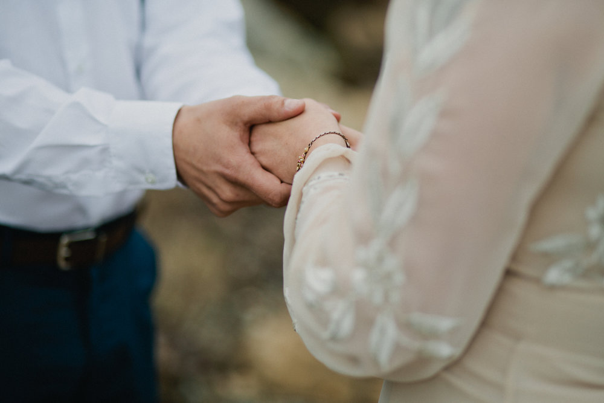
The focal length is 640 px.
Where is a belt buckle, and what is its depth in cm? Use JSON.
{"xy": [78, 238], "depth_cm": 76.5}
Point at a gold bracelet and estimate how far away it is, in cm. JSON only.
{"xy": [310, 144], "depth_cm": 64.3}
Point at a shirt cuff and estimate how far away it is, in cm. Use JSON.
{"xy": [144, 144], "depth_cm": 70.1}
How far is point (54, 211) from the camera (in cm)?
74.6
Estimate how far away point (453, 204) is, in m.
0.417
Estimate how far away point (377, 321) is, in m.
0.450
